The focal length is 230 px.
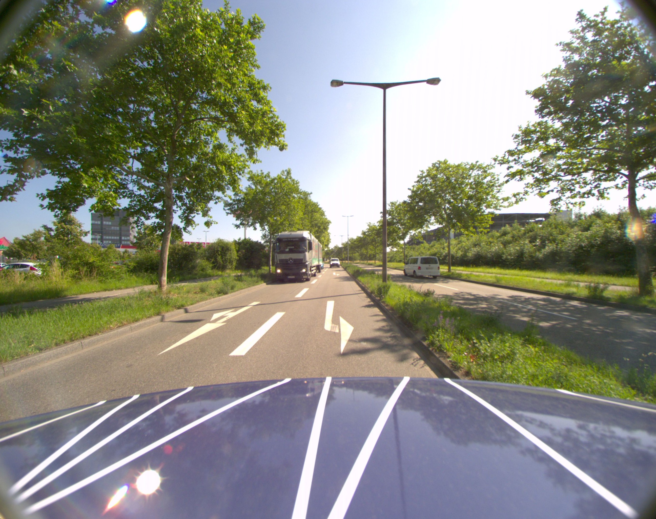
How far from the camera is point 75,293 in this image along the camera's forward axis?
11.3 metres

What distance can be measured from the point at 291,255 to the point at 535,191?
14.9 meters

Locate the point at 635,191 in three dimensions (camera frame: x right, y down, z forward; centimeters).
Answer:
(1373, -315, 1033)

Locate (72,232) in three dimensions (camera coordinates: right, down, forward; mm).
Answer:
(-20760, -2424, 18579)

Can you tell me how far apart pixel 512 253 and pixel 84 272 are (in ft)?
134

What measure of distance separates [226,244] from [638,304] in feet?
99.0

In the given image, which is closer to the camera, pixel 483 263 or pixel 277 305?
pixel 277 305

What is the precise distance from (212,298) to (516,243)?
39.9 metres

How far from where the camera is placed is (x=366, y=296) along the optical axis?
33.9 feet

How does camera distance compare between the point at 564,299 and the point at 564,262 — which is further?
the point at 564,262

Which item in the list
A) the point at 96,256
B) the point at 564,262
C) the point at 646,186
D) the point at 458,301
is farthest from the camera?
the point at 564,262

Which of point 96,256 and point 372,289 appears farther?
point 96,256

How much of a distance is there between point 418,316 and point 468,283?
45.9 ft

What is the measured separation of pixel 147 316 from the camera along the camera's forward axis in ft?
20.3

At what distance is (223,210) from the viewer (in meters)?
21.5

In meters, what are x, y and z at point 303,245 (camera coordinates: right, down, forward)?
(-1.96, -1.23, 17.46)

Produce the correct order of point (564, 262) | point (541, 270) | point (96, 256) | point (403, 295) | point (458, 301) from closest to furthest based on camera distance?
1. point (403, 295)
2. point (458, 301)
3. point (96, 256)
4. point (564, 262)
5. point (541, 270)

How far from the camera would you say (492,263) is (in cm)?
3220

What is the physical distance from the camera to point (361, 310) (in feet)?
25.2

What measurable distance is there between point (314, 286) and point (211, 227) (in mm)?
6772

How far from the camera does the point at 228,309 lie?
8.37 metres

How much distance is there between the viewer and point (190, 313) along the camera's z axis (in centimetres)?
742

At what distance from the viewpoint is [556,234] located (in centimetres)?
2593
